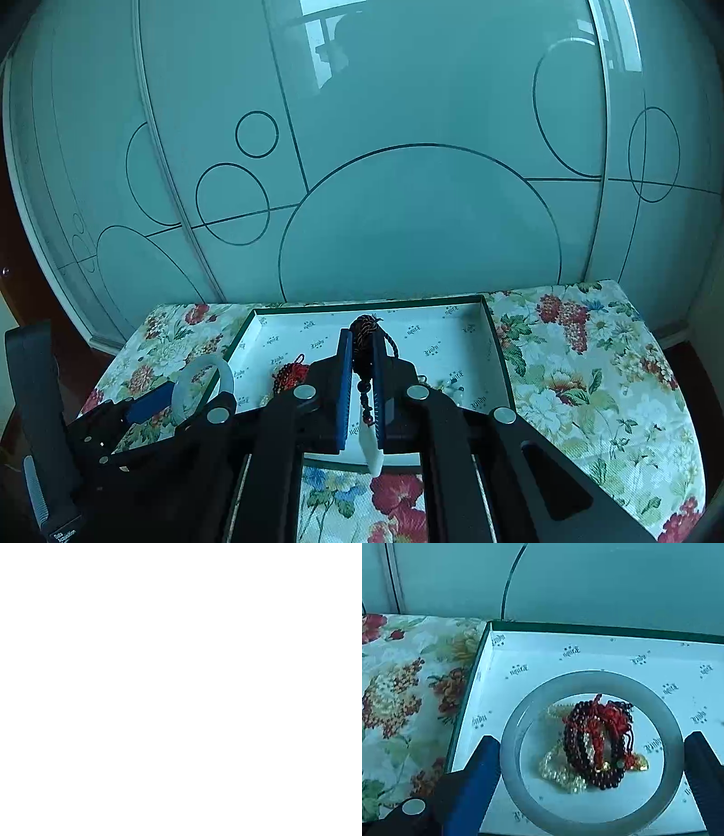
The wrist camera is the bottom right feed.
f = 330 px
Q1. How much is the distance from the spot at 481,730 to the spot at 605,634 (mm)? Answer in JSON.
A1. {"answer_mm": 156}

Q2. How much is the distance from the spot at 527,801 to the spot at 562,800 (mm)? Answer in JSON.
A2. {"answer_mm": 121}

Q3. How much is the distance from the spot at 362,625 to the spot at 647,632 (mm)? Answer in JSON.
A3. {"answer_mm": 351}

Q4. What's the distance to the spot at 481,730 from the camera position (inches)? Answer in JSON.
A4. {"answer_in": 10.7}

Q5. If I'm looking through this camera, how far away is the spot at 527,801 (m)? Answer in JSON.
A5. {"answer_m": 0.117}

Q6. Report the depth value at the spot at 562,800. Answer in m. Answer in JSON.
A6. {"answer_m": 0.230}

